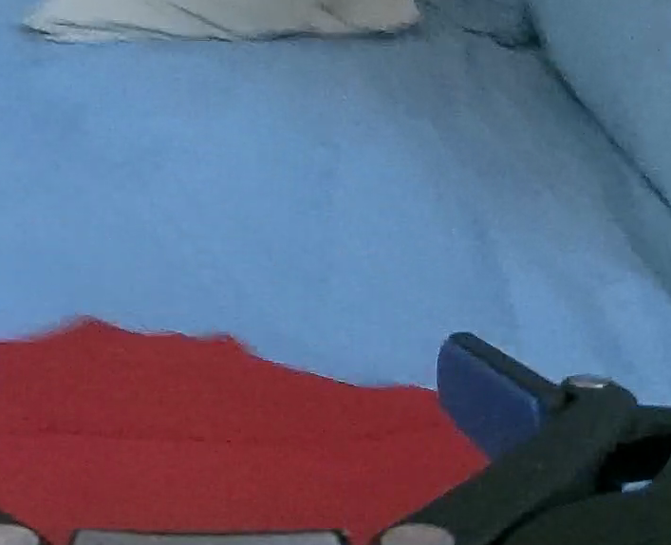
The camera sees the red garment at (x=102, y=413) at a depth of 15 inches.
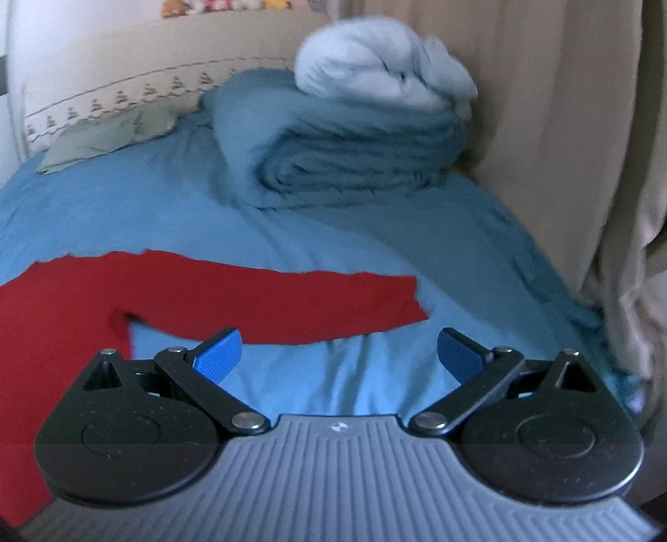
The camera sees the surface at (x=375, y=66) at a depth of 18 inches.
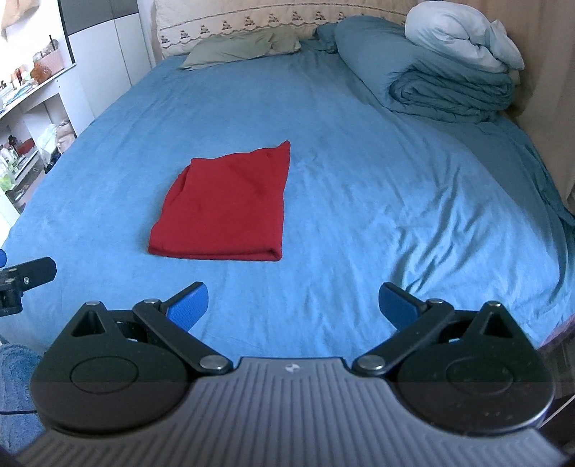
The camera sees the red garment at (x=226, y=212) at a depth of 17 inches.
